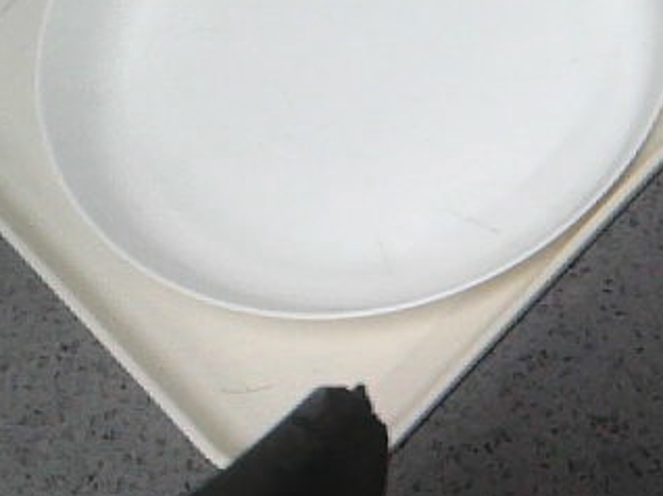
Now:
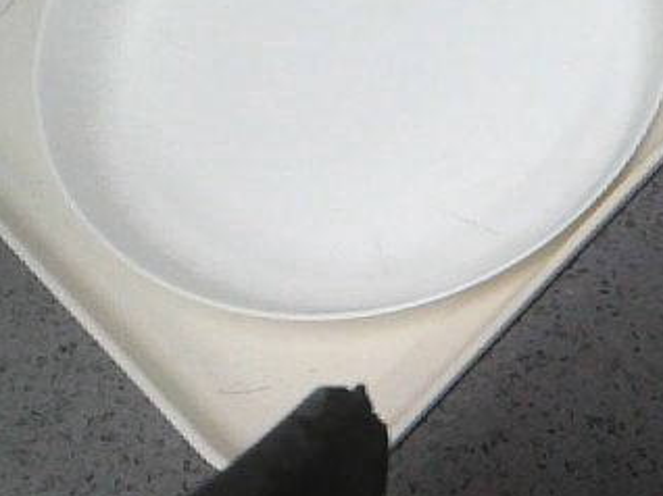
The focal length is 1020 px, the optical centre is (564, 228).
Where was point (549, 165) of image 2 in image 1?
[552, 164]
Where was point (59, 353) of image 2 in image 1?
[61, 351]
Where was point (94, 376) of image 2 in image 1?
[96, 375]
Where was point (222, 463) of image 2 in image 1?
[223, 463]
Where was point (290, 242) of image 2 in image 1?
[293, 241]
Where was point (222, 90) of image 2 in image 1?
[224, 89]
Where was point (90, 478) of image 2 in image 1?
[92, 477]
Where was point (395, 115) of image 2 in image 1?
[397, 114]
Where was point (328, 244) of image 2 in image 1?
[330, 243]
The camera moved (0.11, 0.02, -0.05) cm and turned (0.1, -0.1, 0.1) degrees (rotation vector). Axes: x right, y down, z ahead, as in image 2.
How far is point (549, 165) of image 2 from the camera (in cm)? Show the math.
In image 1: (552, 164)
Lens distortion: small
Without the rotation = (552, 164) rotated by (-0.1, 0.1, -0.1) degrees = (554, 166)
Shift in x = 554 - 549 = 5 px, too small to triangulate
Depth by eye ~ 28.4 cm
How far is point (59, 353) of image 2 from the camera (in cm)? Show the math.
In image 1: (61, 351)
Lens distortion: small
Without the rotation = (61, 351) rotated by (-0.1, 0.1, -0.1) degrees = (63, 354)
Shift in x = 63 - 59 = 4 px, too small to triangulate
Depth by eye ~ 28.0 cm
